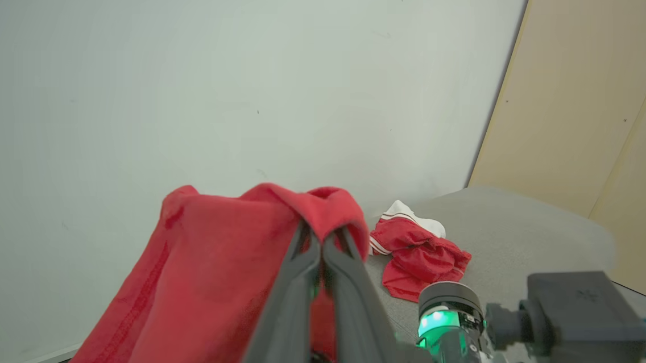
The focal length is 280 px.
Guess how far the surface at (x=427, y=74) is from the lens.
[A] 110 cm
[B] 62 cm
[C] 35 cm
A
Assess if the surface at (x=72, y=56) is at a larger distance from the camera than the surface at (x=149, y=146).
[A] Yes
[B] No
B
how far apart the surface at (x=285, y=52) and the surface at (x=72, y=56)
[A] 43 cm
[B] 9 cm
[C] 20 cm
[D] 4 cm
A
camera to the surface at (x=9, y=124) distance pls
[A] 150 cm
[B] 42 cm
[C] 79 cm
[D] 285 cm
B
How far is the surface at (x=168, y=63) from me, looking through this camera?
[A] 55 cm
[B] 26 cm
A
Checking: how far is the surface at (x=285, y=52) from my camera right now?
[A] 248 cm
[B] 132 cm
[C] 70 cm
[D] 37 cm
C
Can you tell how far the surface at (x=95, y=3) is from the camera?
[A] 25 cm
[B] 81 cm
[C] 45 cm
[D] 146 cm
C
